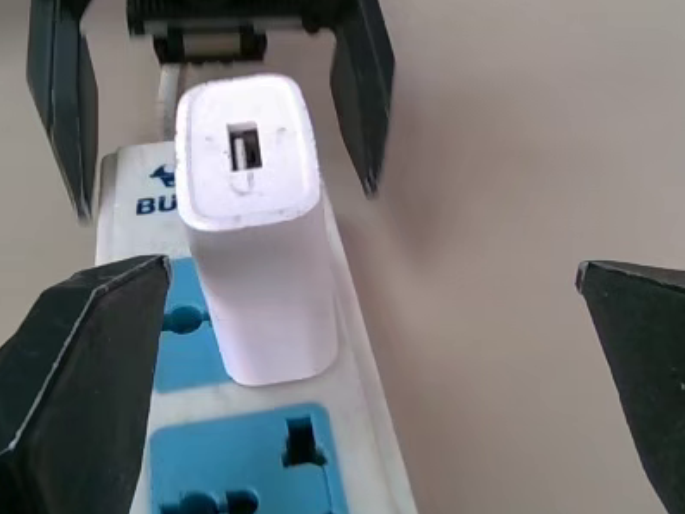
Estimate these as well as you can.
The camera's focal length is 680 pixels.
What's the distance to the charger located at (256, 216) from the camera position? Tell me briefly.
Answer: About 11.4 centimetres.
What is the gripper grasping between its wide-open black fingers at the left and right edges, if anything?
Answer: nothing
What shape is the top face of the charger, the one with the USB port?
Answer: rounded square
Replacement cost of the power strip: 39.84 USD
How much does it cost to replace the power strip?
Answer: 39.84 USD
Along the viewing direction, how far away is the surface at (180, 185)? Answer in a sentence.
Answer: It's 11.9 centimetres away.
Next: the surface at (349, 435) or the surface at (635, 314), which is closer to the camera? Tell me briefly.
Answer: Going with the surface at (635, 314).
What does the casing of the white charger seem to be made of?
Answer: plastic
So how far away from us is the surface at (378, 383) in this picture? Tell me briefly.
Answer: Somewhere near 14.1 centimetres.
